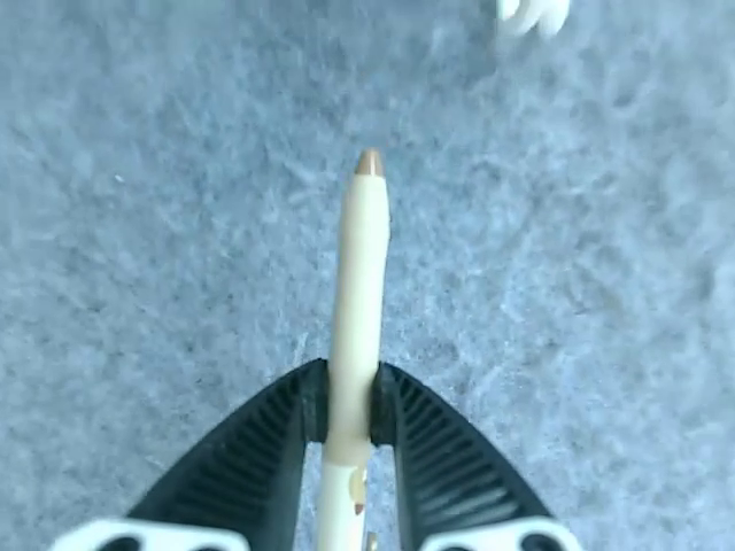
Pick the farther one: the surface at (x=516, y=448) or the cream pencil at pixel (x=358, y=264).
the surface at (x=516, y=448)
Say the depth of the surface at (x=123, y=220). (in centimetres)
15.1 cm
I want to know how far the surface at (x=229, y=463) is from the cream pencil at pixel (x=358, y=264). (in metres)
0.049 m
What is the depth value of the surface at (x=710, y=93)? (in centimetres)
15.6 cm
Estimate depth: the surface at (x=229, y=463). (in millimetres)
90 mm
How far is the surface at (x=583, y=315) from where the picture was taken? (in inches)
6.4 in
